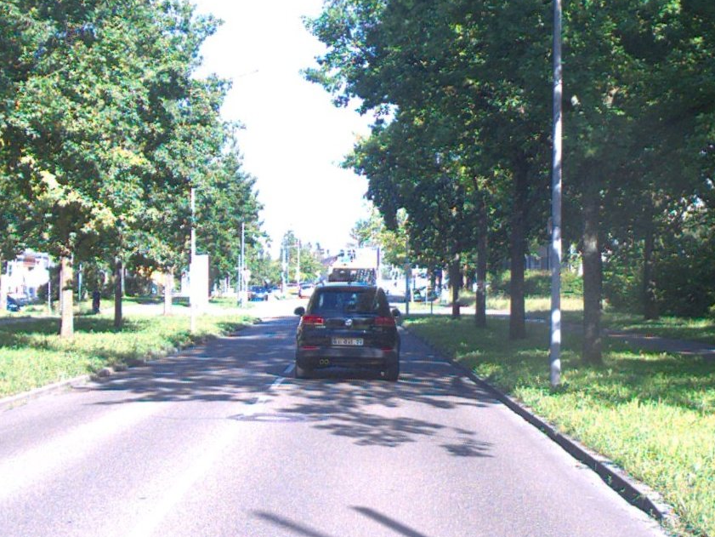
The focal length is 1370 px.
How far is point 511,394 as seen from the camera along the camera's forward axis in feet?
67.6

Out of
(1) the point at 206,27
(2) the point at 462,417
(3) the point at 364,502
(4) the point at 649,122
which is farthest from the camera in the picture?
(1) the point at 206,27

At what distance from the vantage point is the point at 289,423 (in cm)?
1676

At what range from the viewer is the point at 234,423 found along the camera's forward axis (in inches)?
648

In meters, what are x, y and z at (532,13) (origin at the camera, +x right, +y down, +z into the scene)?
(2.90, -4.02, 22.65)

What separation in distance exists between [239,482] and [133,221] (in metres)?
25.9

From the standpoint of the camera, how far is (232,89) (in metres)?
41.3

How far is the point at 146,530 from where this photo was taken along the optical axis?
890 centimetres

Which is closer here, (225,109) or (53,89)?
(53,89)

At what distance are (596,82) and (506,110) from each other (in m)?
3.46

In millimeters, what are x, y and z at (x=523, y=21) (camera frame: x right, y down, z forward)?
(2736, -3869, 22556)

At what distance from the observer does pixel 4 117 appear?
84.1ft

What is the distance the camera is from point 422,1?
936 inches

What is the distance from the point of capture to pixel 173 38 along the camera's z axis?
38823mm

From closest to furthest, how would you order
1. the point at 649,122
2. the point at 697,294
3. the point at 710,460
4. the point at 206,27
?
1. the point at 710,460
2. the point at 649,122
3. the point at 206,27
4. the point at 697,294

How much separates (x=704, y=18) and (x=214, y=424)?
564 inches

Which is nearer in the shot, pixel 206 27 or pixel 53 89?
pixel 53 89

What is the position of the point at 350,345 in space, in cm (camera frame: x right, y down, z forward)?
(-11, 123, 2308)

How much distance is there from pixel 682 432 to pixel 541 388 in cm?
693

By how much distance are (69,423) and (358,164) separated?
35151 millimetres

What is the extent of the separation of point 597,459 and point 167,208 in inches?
1214

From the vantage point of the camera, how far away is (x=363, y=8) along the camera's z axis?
90.0 ft

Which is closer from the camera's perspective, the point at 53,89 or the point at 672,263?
the point at 53,89
